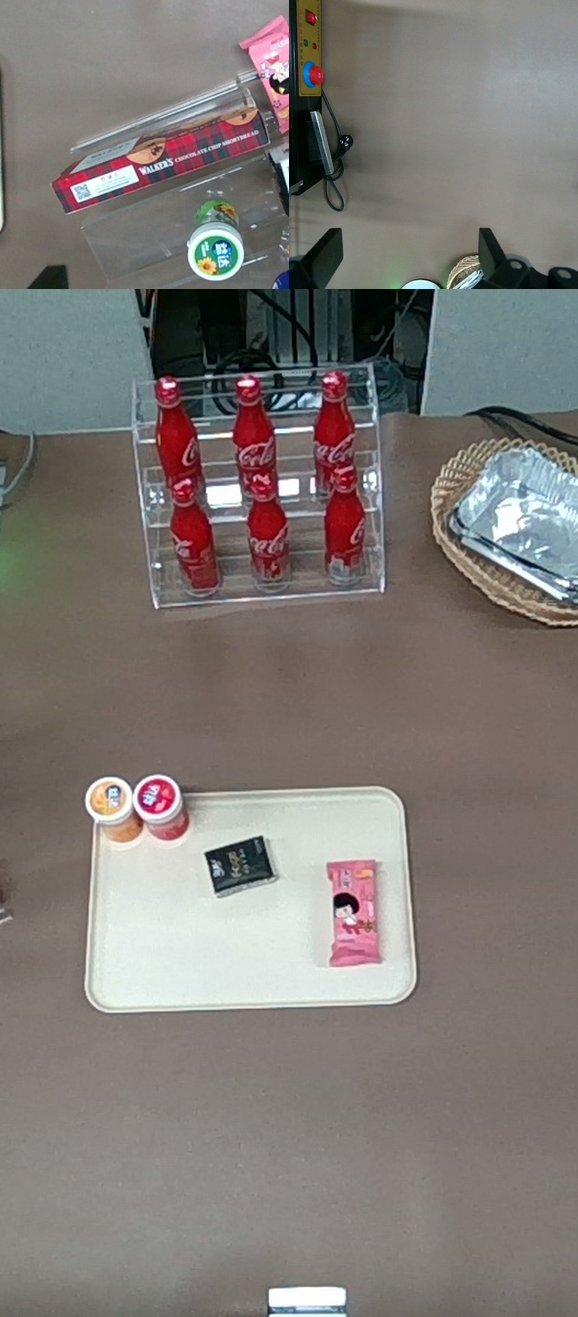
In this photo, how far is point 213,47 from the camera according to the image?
20.73 inches

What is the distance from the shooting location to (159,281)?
1.636ft

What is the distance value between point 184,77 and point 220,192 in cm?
15.5

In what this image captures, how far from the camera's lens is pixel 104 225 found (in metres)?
0.539

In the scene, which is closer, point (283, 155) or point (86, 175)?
point (283, 155)

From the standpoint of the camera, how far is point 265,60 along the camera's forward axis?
453 millimetres

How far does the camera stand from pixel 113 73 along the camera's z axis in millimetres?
558

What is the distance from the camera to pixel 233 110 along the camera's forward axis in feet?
1.531

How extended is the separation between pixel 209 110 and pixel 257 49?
0.366 ft

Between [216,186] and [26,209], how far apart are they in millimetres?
269

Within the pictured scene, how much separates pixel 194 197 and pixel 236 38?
209 millimetres

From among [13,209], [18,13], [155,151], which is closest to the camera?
[155,151]

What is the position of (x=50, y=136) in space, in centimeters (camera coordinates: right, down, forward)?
(-12.1, -1.2, 59.3)

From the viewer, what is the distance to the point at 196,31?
1.725ft

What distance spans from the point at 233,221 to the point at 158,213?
11.6cm

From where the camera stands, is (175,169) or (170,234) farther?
(170,234)

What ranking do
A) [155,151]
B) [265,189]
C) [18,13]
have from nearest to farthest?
[155,151] < [265,189] < [18,13]

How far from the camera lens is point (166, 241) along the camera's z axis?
54.2 centimetres

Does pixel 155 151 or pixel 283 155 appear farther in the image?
pixel 155 151

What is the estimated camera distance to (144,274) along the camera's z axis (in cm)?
53.3

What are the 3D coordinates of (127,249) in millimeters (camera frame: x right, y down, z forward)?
(-19, 130, 546)

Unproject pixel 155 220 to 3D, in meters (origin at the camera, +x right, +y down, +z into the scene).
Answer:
(0.016, 0.094, 0.537)
